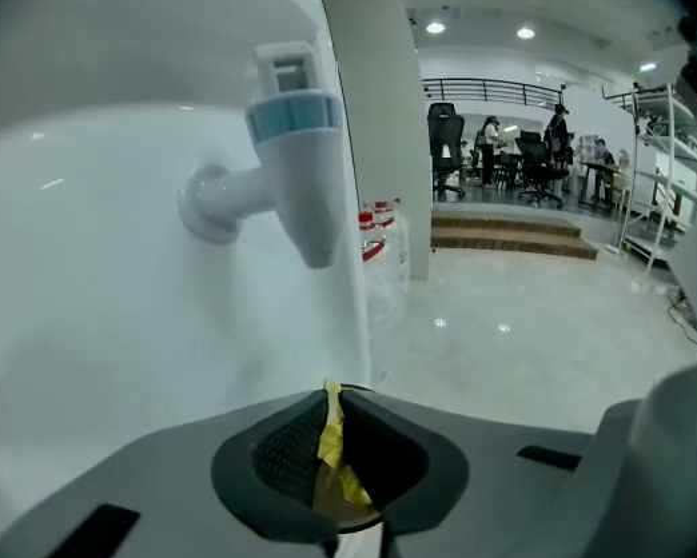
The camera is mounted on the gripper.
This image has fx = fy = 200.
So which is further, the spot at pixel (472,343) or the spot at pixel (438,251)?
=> spot at pixel (438,251)
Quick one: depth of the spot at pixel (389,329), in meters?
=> 0.600
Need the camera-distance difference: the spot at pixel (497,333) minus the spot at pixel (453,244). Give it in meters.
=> -0.965
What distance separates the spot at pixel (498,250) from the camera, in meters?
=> 1.684
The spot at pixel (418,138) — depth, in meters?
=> 0.963
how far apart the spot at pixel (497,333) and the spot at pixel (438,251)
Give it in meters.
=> 1.034
